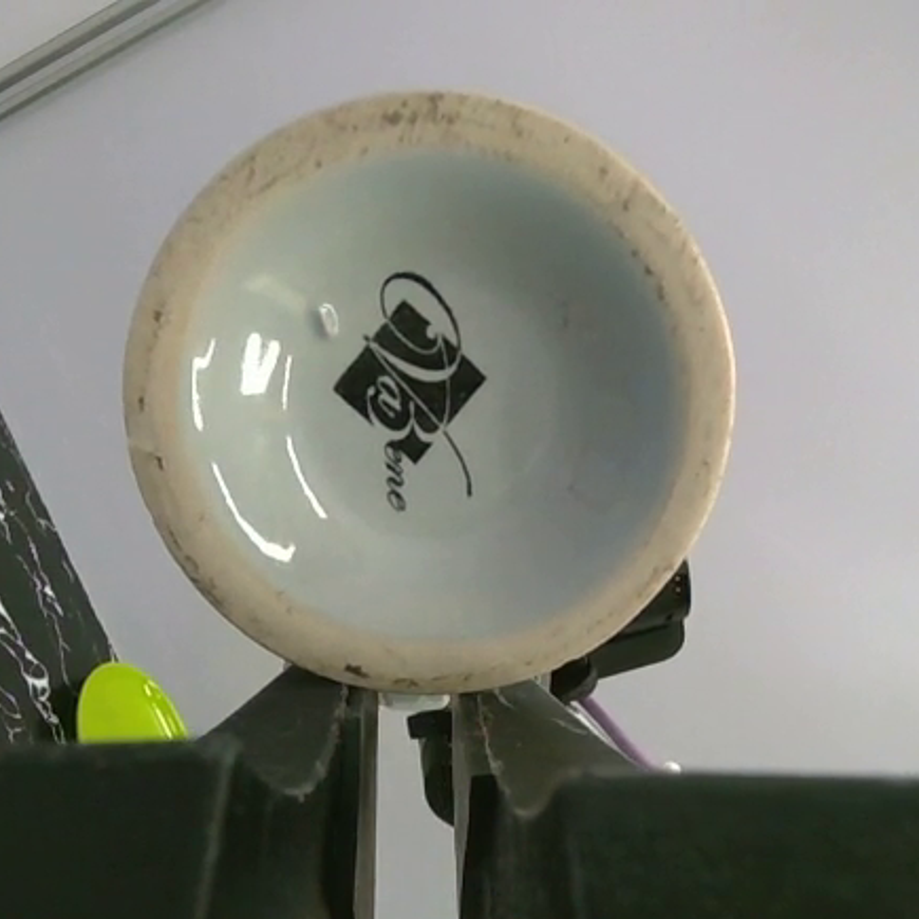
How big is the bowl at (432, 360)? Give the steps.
Physical size ≈ 6.7 cm
Edges: (123, 392), (732, 392)
Size in the image = 732 - 123 = 609 px
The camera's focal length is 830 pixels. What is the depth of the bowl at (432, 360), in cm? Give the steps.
Distance = focal length · physical size / size in the image = 830 · 6.7 / 609 = 9.1 cm
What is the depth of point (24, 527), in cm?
66.9
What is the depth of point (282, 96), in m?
0.744
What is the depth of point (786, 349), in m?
0.714
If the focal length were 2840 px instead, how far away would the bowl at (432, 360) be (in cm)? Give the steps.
Distance = focal length · physical size / size in the image = 2840 · 6.7 / 609 = 31.2 cm
